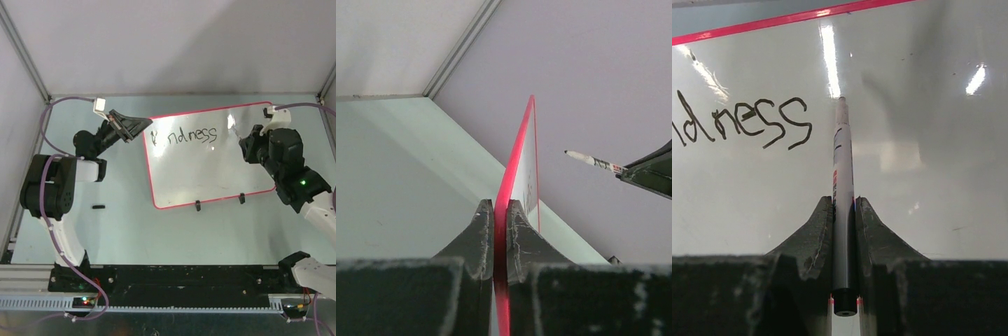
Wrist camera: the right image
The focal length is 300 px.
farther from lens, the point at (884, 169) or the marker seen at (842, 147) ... the point at (884, 169)
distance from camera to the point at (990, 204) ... 25.5 cm
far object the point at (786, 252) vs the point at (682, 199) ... the point at (682, 199)
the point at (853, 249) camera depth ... 11.2 cm
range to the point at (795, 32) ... 22.1 cm
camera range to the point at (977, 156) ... 23.8 cm
